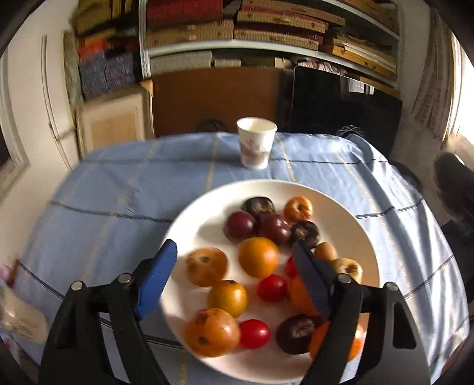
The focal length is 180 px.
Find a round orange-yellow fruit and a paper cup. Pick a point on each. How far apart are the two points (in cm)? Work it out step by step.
Round orange-yellow fruit: at (258, 257), depth ~ 16.4 cm
Paper cup: at (256, 146), depth ~ 31.6 cm
Offset in the image plane ~ 14.6 cm
Depth offset = 31.6 - 16.4 = 15.2 cm
Distance = sqrt(offset in the image plane**2 + depth offset**2) = sqrt(14.6**2 + 15.2**2) = 21.1 cm
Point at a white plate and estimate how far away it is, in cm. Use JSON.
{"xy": [204, 219], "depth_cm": 23.0}
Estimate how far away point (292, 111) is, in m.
0.987
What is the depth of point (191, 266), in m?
0.165
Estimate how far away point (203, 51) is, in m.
0.853
